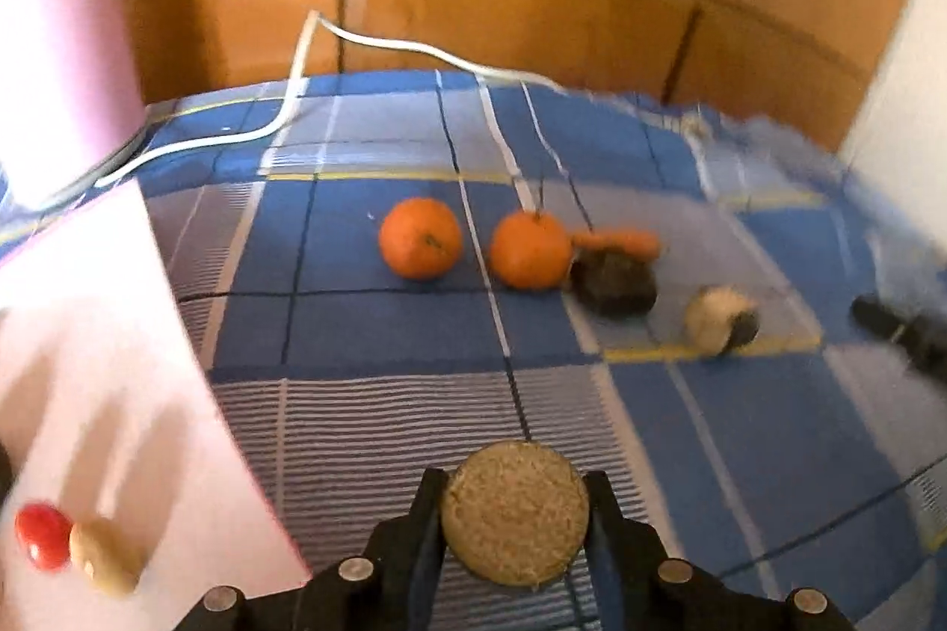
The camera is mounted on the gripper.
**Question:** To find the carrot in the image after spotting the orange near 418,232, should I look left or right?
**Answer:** Right

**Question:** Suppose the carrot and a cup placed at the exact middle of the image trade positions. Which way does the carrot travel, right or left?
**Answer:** Left

